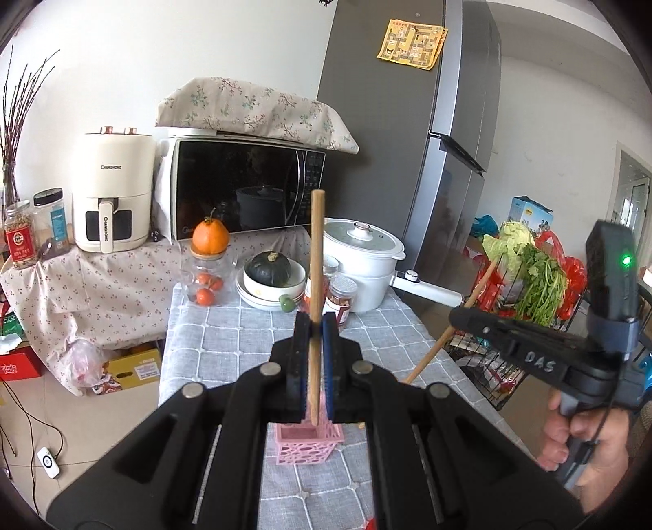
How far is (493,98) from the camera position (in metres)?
0.862

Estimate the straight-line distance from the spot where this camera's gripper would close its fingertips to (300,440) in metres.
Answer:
0.191

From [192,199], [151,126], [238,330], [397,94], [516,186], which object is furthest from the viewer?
[516,186]

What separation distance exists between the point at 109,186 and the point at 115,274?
219 mm

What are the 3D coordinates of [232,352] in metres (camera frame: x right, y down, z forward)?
(-0.158, 0.184, 0.435)

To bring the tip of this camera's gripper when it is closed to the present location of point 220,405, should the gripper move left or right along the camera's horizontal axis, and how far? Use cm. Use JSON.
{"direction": "left", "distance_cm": 3.1}

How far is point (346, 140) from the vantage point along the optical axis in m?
0.701

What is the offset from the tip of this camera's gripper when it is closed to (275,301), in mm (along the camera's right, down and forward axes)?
(-88, 64, 414)

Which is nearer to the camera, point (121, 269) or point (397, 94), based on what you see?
point (121, 269)

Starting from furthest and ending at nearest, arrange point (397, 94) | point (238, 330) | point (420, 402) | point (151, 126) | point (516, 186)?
1. point (516, 186)
2. point (397, 94)
3. point (151, 126)
4. point (238, 330)
5. point (420, 402)

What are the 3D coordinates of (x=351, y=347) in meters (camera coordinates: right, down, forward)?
(0.015, 0.037, 0.096)

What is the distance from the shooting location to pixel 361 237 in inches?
24.29

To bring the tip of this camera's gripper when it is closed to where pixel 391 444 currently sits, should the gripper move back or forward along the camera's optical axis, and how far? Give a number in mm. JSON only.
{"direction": "back", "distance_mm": 83}

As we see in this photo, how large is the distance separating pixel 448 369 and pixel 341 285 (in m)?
0.323

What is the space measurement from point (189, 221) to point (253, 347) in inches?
13.07

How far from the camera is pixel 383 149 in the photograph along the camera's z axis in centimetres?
78.4

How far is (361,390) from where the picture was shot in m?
0.074

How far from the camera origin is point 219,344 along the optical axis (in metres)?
0.447

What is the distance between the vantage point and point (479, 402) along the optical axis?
375mm

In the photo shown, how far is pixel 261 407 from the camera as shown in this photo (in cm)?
6.3

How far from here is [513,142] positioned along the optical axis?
1902 mm

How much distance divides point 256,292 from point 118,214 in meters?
0.391

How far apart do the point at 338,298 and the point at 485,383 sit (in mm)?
509

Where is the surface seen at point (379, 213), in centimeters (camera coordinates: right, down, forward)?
(22.6, -14.9, 84.6)

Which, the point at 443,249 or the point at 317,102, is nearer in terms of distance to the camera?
the point at 317,102

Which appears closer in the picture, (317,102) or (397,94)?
(317,102)

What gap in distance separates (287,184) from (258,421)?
2.289 feet
